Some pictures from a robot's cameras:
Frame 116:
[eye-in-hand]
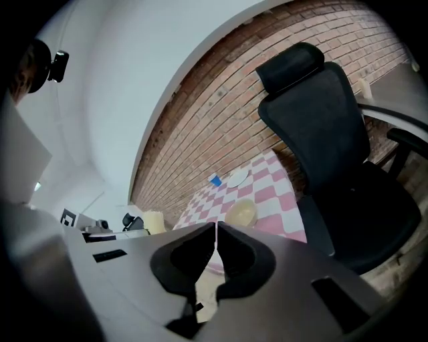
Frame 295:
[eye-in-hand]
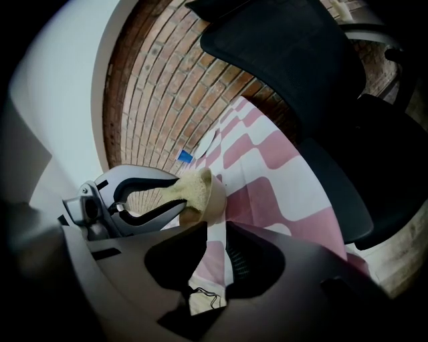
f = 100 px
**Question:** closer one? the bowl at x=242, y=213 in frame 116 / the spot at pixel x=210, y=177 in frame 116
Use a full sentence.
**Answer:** It looks like the bowl at x=242, y=213 in frame 116 is nearer.

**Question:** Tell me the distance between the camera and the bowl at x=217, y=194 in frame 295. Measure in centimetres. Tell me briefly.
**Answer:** 15.0cm from the camera.

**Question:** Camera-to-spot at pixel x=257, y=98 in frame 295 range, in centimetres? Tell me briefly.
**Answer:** The spot at pixel x=257, y=98 in frame 295 sits about 41.4cm away.

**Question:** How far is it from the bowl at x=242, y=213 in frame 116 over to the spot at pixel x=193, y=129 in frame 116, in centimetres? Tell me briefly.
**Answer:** Close to 63.7cm.

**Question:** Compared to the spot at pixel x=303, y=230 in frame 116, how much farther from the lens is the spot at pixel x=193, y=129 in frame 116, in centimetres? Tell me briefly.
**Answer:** 52.4cm behind.

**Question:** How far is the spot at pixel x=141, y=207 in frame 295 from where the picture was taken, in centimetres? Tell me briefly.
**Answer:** Maybe 170.5cm.

